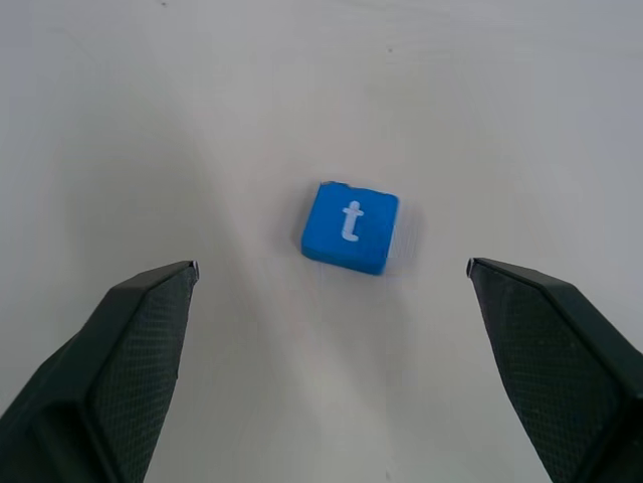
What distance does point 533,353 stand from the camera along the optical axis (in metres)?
0.073

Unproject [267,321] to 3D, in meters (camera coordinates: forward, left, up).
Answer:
(0.138, 0.017, -0.028)

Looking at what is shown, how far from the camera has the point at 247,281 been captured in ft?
0.481

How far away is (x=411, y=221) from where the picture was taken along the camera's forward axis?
16.0cm

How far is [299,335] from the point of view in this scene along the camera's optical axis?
0.446 feet

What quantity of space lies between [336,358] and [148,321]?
7.6 cm

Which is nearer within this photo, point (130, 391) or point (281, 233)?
point (130, 391)

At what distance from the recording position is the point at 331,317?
0.140 metres

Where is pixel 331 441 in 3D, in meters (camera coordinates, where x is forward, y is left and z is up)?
(0.119, -0.005, -0.060)

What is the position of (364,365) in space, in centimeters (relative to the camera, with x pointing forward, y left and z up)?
(13.1, -1.6, -4.1)

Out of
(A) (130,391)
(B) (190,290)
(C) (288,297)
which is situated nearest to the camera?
(A) (130,391)

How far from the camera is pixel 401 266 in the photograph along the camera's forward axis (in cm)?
15.0

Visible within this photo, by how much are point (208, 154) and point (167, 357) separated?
0.117m

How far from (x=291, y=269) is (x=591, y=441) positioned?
0.105m

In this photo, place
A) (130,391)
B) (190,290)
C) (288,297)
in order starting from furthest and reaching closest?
(288,297), (190,290), (130,391)

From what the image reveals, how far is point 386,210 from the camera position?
15.2cm

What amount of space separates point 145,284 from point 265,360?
0.213 ft

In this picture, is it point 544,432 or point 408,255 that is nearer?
point 544,432

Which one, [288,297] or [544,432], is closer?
[544,432]

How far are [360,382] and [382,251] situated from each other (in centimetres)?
4.6

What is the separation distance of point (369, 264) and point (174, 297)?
76 mm

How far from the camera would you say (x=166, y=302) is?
0.081 meters

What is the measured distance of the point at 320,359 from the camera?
0.132m
